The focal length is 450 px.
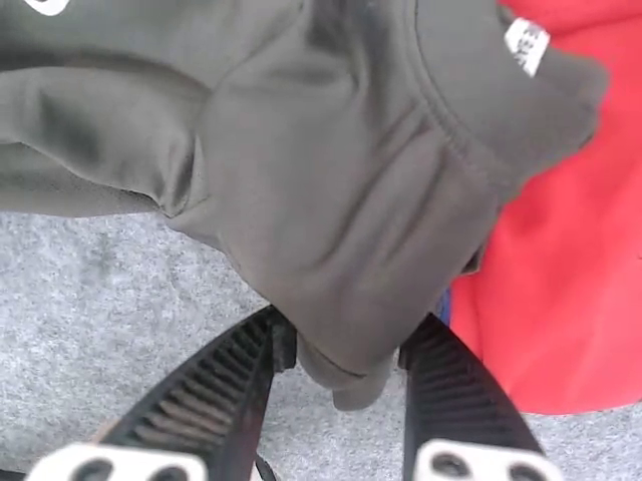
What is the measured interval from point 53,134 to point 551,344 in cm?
18.6

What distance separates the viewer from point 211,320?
212 millimetres

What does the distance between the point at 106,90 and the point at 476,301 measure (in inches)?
5.66

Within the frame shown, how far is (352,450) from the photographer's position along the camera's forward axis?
0.799 feet

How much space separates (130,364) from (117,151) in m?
0.115

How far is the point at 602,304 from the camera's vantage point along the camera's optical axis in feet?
0.529

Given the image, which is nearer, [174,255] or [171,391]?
[171,391]

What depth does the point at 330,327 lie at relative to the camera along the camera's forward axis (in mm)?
126

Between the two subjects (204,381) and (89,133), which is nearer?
(204,381)

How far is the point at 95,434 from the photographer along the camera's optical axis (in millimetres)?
236

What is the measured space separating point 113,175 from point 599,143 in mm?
159

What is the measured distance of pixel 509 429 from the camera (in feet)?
0.277

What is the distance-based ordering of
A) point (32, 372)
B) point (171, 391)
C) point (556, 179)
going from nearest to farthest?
point (171, 391), point (556, 179), point (32, 372)

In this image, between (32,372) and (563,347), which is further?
(32,372)

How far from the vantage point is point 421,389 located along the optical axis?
0.097 metres

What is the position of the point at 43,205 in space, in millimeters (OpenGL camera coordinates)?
(-105, 13, -166)

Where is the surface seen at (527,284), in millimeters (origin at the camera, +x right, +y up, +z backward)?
(68, -15, -157)

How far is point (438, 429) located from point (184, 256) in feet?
0.476

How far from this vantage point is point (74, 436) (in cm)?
23.7

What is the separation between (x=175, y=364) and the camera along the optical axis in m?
0.221

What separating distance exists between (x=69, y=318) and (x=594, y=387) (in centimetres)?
22.7

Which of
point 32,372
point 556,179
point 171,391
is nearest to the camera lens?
point 171,391

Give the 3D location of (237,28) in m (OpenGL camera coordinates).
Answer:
(-0.030, 0.069, -0.147)
